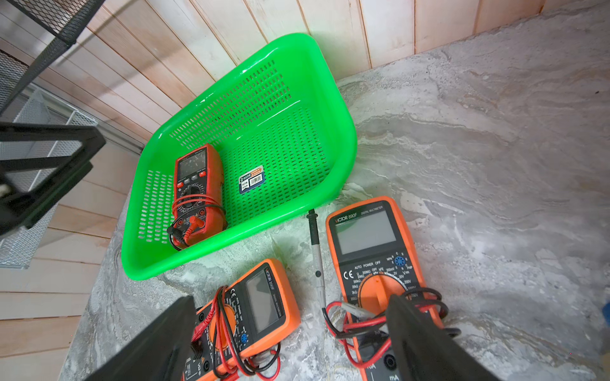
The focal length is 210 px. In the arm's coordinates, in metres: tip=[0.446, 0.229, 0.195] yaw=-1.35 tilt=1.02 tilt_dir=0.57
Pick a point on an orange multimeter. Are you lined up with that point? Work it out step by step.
Orange multimeter: pixel (373, 253)
Going straight down, the gripper lands at: (360, 306)
Offset right in the image ~ 0.017 m
Offset up in the image ~ 0.045 m
Image right, in the arm's axes = (cos(yaw), sin(yaw)) = (cos(-1.35), sin(-1.35)) = (0.219, -0.976)
Image up, in the arm's axes = (-sin(yaw), cos(yaw)) = (0.976, 0.219)
Move = offset right * image right + offset up * image up = 0.017 * (0.219, -0.976) + 0.045 * (0.976, 0.219) = (0.048, -0.007) m
New position = tip + move = (0.446, 0.229) + (0.048, -0.007) = (0.494, 0.222) m
Length of the move = sqrt(0.048**2 + (-0.007)**2) = 0.049 m
Lined up (within 0.02 m)? 0.049 >= 0.02, so no
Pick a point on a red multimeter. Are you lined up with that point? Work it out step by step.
Red multimeter: pixel (198, 209)
Going straight down, the gripper lands at: (360, 306)
Offset right in the image ~ -0.232 m
Offset up in the image ~ 0.123 m
Image right, in the arm's axes = (cos(yaw), sin(yaw)) = (cos(-1.35), sin(-1.35)) = (0.219, -0.976)
Image up, in the arm's axes = (-sin(yaw), cos(yaw)) = (0.976, 0.219)
Move = offset right * image right + offset up * image up = -0.232 * (0.219, -0.976) + 0.123 * (0.976, 0.219) = (0.069, 0.253) m
New position = tip + move = (0.446, 0.229) + (0.069, 0.253) = (0.515, 0.482) m
Length of the move = sqrt(0.069**2 + 0.253**2) = 0.262 m
Lined up (within 0.02 m)? 0.262 >= 0.02, so no
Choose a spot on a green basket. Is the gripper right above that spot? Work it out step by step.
Green basket: pixel (272, 116)
Going straight down, the gripper lands at: (360, 306)
Offset right in the image ~ -0.134 m
Offset up in the image ~ 0.298 m
Image right, in the arm's axes = (cos(yaw), sin(yaw)) = (cos(-1.35), sin(-1.35)) = (0.219, -0.976)
Image up, in the arm's axes = (-sin(yaw), cos(yaw)) = (0.976, 0.219)
Move = offset right * image right + offset up * image up = -0.134 * (0.219, -0.976) + 0.298 * (0.976, 0.219) = (0.262, 0.196) m
New position = tip + move = (0.446, 0.229) + (0.262, 0.196) = (0.708, 0.425) m
Length of the move = sqrt(0.262**2 + 0.196**2) = 0.327 m
Lined up (within 0.02 m)? 0.327 >= 0.02, so no
